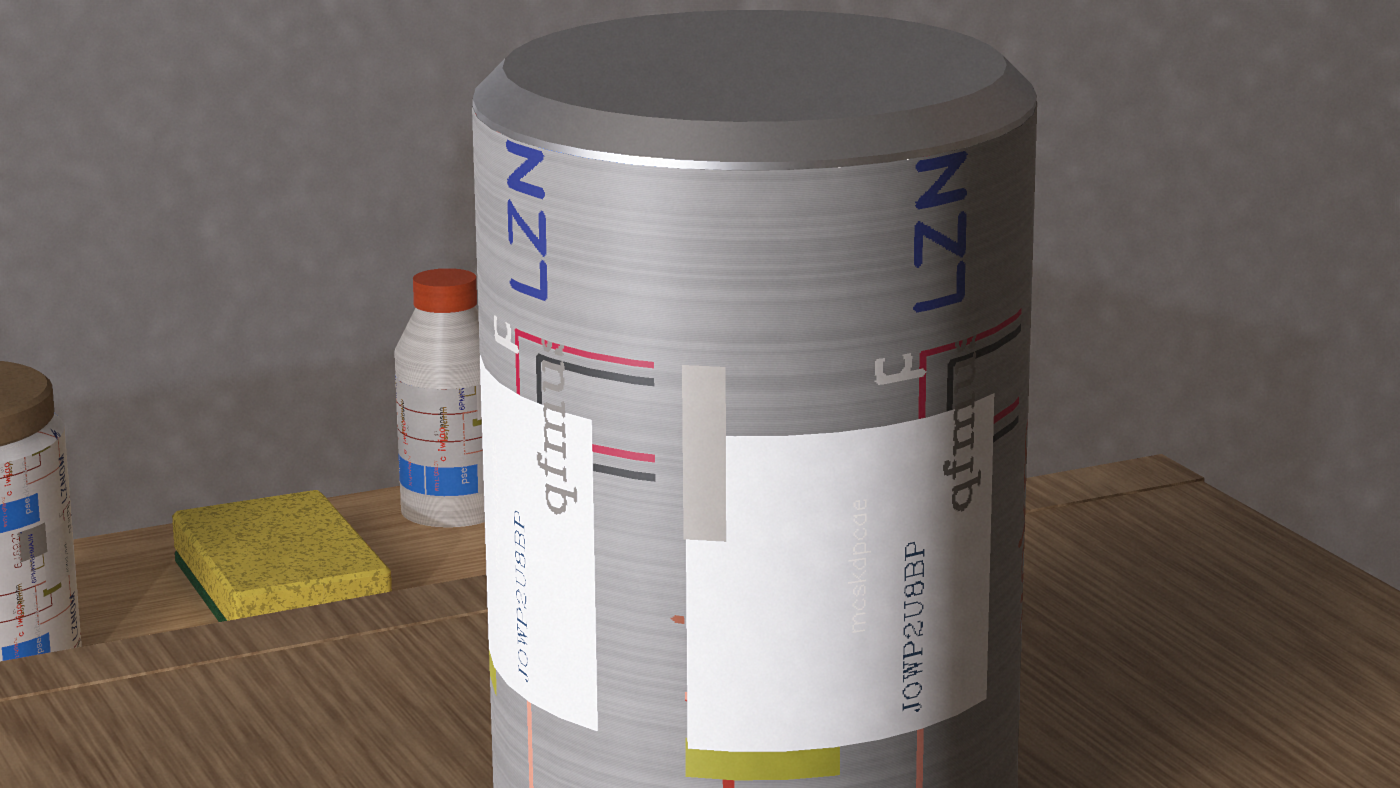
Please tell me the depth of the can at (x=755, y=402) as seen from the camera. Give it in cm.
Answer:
The distance between the lens and the can at (x=755, y=402) is 38.0 cm.
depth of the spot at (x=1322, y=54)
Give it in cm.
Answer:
Along the camera's viewing axis, the spot at (x=1322, y=54) is 312.2 cm out.
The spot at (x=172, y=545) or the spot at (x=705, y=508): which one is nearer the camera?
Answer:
Of the spot at (x=705, y=508) and the spot at (x=172, y=545), the one nearer the lens is the spot at (x=705, y=508).
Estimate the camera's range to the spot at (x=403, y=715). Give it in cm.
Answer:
From the viewpoint of this photo, the spot at (x=403, y=715) is 47.3 cm away.
